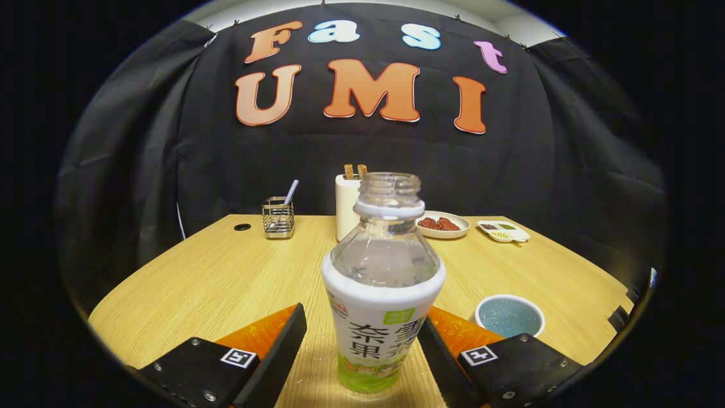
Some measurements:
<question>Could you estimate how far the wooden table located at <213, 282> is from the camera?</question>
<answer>approx. 25.0 centimeters</answer>
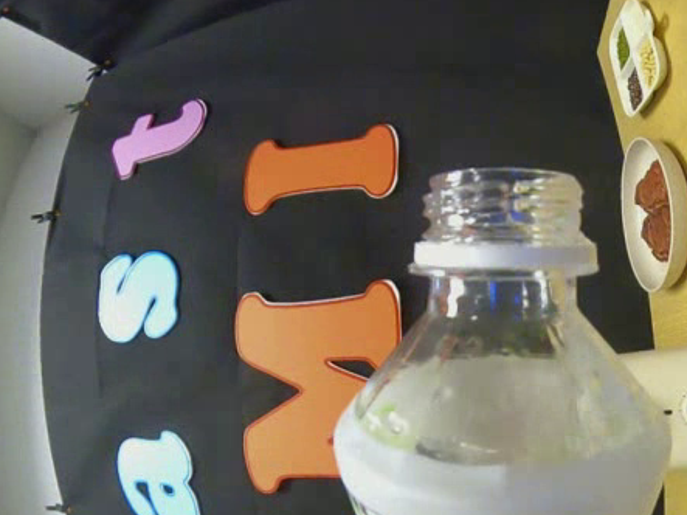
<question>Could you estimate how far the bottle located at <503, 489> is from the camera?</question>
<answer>approx. 5.9 centimeters</answer>
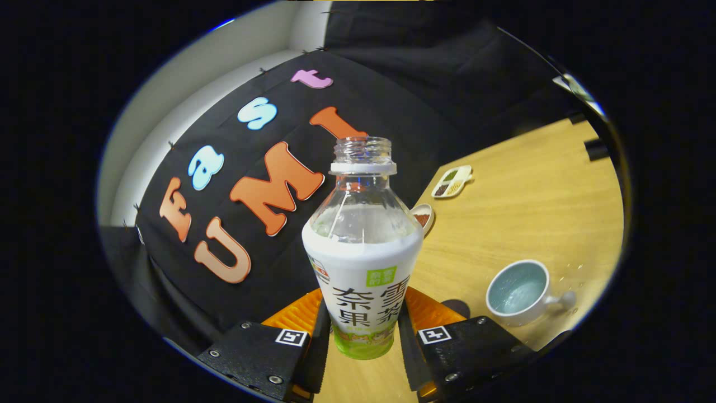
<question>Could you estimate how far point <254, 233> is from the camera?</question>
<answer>approx. 63.9 centimeters</answer>
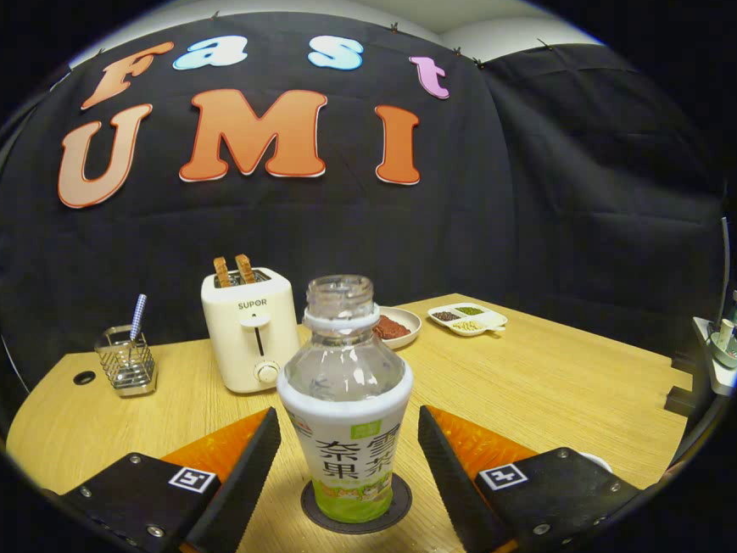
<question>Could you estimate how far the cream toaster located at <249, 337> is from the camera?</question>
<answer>approx. 29.6 centimeters</answer>
